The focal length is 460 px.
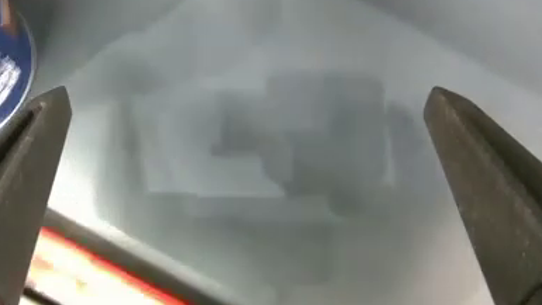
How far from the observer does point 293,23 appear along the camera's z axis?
0.650 ft

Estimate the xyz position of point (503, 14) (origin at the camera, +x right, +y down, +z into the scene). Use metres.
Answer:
(0.107, -0.065, 0.228)

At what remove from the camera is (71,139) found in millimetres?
163

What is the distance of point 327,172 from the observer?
0.188 m

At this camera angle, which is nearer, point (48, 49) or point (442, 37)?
point (48, 49)

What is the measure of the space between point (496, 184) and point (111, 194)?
0.119m

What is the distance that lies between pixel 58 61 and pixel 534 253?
158 millimetres

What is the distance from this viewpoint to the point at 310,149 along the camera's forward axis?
0.616 ft

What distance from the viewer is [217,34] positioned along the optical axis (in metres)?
0.188

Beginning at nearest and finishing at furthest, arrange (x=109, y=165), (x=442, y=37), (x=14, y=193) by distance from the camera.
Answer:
(x=14, y=193), (x=109, y=165), (x=442, y=37)

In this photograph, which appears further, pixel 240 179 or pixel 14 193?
pixel 240 179

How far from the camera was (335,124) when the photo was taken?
193 millimetres

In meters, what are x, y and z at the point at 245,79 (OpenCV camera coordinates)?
(-0.010, -0.029, 0.187)

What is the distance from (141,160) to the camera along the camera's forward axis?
0.168 metres

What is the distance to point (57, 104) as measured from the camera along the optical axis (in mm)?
113

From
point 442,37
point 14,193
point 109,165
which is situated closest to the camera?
point 14,193

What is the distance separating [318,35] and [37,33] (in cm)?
11.5

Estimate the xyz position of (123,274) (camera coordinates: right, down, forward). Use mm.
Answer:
(-51, 42, 159)

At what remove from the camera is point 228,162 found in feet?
0.581

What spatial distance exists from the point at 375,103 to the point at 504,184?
0.106 m

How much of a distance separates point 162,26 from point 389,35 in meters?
0.099

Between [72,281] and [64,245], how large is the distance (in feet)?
0.041

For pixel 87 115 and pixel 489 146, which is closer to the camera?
pixel 489 146
